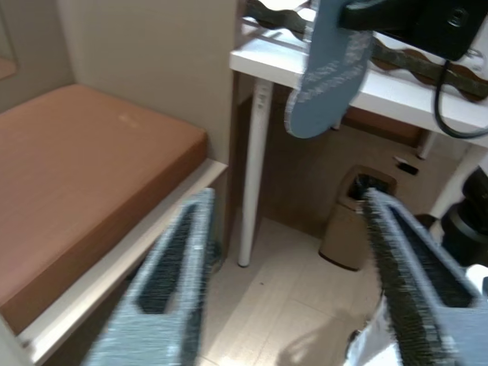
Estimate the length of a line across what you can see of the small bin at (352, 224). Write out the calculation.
True size ~ 35.8 cm
Opposite edges: (337, 265), (374, 169)
Size in pixels = sqrt((374 - 337)**2 + (265 - 169)**2) = 103 px
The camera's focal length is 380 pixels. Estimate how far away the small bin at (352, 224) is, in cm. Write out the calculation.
Depth = focal length * true size / size in pixels = 380 * 35.8 / 103 = 132.1 cm
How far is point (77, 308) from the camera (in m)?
0.65
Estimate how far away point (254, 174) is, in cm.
101.4
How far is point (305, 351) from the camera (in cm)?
111.3
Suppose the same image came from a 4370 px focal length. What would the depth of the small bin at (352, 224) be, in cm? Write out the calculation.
Depth = focal length * true size / size in pixels = 4370 * 35.8 / 103 = 1518.9 cm
